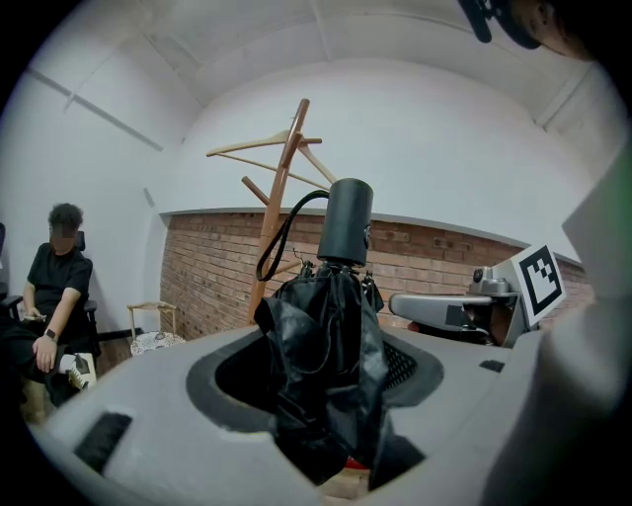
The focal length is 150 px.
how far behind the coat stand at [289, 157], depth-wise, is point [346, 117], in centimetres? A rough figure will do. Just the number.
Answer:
36
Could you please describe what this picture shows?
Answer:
It is a fisheye view of a room with white upper walls and brick below, with a black object up close, wooden furniture behind it and a person seated at the left.
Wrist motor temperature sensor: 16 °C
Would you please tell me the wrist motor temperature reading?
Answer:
It is 16 °C.
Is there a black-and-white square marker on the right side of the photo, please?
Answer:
Yes, there is.
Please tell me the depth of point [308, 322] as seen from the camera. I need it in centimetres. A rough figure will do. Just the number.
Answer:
8
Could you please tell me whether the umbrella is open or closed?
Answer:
The umbrella is closed, with its handle pointing up.
